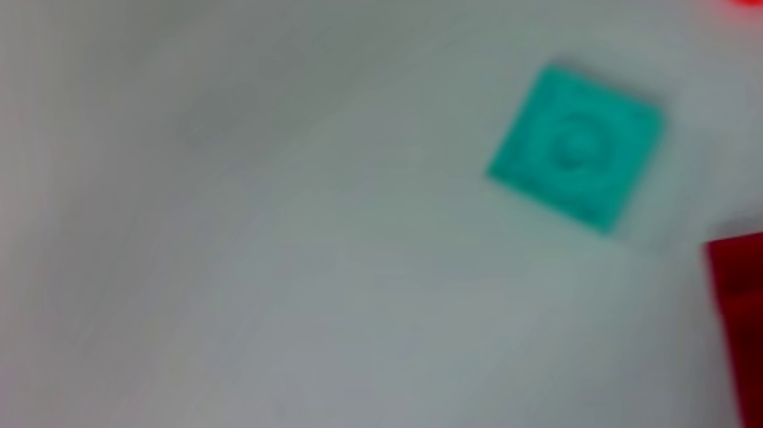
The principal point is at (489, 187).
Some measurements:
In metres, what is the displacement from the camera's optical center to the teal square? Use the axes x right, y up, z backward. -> (0.022, 0.012, -0.237)
